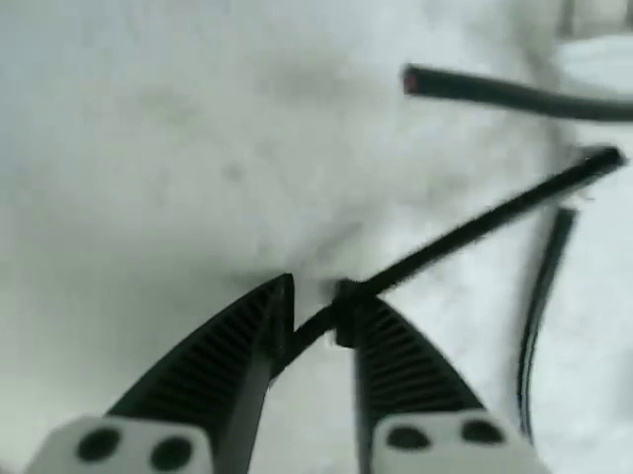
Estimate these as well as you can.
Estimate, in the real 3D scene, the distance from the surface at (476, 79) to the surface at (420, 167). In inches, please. The distance separating the surface at (476, 79) and the surface at (420, 167) is roughly 1.0 in.
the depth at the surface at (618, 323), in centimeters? The surface at (618, 323) is at a depth of 13.8 cm.
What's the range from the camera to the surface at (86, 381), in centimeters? The surface at (86, 381) appears at a camera distance of 15.3 cm.
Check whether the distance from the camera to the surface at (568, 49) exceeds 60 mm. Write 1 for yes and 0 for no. 1
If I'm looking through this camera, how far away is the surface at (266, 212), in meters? Measured from the camera, the surface at (266, 212) is 0.130 m away.
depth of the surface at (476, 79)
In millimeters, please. From the lens, the surface at (476, 79) is about 107 mm away.
